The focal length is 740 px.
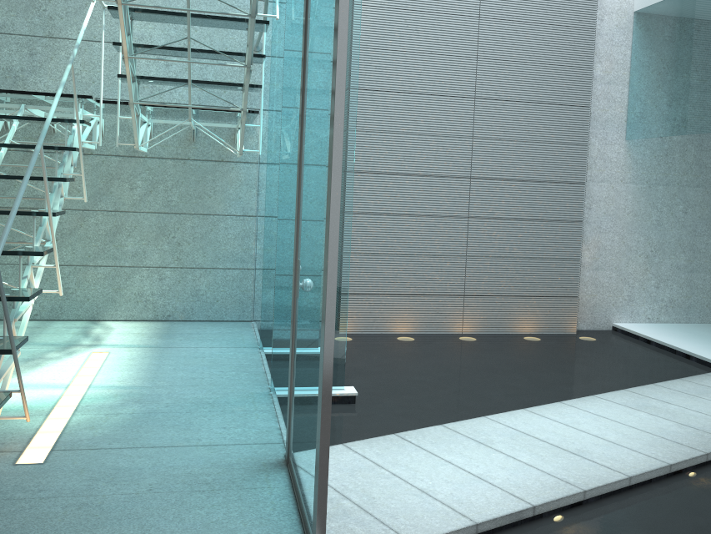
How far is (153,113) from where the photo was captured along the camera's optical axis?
16.8ft

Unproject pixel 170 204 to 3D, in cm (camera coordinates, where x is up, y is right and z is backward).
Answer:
(46, -137, -551)

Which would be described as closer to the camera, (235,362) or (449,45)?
(235,362)

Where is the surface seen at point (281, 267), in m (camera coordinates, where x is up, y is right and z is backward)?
(0.00, -0.35, -3.50)

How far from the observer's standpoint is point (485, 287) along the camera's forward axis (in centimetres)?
587

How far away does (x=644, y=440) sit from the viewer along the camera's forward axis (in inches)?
131

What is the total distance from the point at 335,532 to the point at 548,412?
66.3 inches

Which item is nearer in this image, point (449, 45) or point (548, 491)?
point (548, 491)

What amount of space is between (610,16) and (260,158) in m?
3.17

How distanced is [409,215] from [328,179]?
3.67 metres

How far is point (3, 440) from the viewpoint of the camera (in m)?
3.06

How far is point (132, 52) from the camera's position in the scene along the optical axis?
4.02 metres

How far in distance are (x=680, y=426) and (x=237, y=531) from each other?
7.47 feet

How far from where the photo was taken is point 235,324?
18.3 ft

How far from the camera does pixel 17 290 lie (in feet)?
10.3

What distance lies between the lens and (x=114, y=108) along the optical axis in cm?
481

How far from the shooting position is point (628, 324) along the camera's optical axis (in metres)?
6.28

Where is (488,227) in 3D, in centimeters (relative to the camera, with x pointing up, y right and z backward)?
(31, 106, -581)

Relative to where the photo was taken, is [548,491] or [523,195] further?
[523,195]

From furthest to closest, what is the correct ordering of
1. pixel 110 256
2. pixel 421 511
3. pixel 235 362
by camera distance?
pixel 110 256, pixel 235 362, pixel 421 511

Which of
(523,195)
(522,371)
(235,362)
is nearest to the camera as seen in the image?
(235,362)

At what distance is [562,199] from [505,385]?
6.93 feet

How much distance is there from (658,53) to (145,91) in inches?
156
